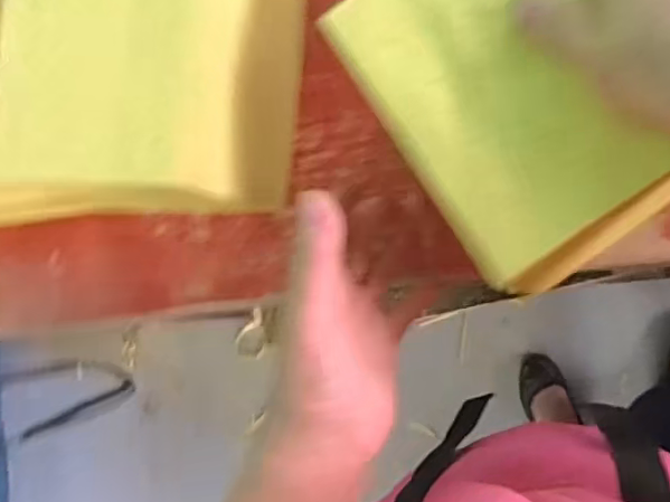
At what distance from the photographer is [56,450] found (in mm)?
1375

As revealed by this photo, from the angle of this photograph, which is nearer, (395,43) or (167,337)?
(395,43)

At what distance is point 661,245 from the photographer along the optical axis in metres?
0.385

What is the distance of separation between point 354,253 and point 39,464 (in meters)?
1.169

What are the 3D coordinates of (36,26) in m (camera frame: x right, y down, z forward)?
(-0.157, -0.121, 0.390)

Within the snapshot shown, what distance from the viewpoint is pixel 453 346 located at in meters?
1.266

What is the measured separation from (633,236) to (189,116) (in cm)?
27.1

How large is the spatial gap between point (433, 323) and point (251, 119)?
0.929 m

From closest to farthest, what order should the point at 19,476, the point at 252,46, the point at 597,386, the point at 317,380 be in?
1. the point at 317,380
2. the point at 252,46
3. the point at 597,386
4. the point at 19,476

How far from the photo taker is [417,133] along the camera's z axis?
1.033 ft

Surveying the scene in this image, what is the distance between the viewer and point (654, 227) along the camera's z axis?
385 mm

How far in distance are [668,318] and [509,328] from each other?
0.987 ft

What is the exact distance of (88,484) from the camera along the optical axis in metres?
1.425

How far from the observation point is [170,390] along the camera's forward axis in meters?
1.504

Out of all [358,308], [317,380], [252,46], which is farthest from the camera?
[252,46]

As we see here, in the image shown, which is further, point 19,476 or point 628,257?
point 19,476

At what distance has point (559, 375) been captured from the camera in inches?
46.40

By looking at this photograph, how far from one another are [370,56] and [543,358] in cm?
100.0

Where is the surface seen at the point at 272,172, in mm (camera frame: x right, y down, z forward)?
(-38, -51, 445)

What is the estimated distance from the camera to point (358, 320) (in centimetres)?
35.6

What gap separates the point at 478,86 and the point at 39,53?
0.780 feet

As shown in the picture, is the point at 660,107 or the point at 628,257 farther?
the point at 628,257

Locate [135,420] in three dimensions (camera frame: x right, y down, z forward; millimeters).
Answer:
(-397, 351, 1460)
